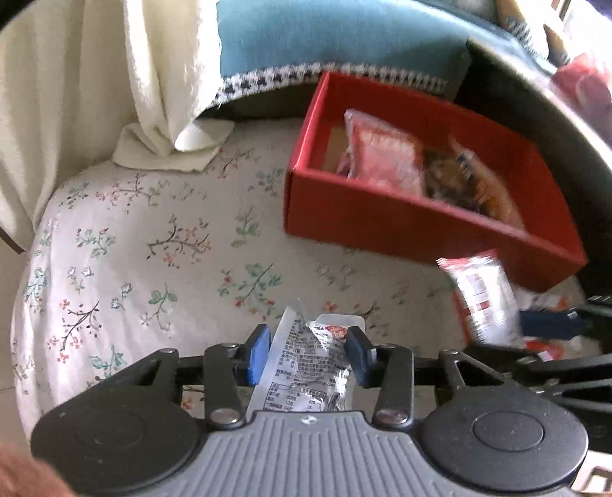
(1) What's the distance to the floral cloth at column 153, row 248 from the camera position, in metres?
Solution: The camera is 0.197 m from the floral cloth at column 153, row 248.
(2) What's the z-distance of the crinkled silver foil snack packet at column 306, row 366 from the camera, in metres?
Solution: 0.132 m.
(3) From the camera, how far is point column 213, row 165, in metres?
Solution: About 0.246 m.
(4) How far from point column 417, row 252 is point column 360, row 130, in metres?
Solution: About 0.114 m.
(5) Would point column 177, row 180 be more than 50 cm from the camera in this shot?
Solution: no
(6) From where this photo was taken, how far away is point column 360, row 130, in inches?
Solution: It's roughly 8.8 in from the lens.
